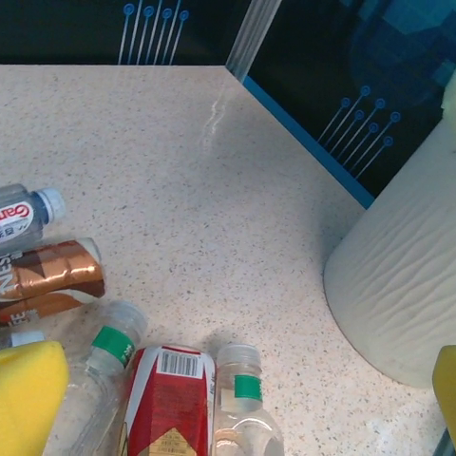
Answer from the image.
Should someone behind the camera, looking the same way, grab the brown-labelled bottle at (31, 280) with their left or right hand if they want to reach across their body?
right
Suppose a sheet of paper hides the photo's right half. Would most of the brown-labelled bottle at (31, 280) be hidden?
no
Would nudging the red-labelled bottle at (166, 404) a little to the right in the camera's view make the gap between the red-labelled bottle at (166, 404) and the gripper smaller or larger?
smaller
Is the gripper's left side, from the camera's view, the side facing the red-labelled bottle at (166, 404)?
yes
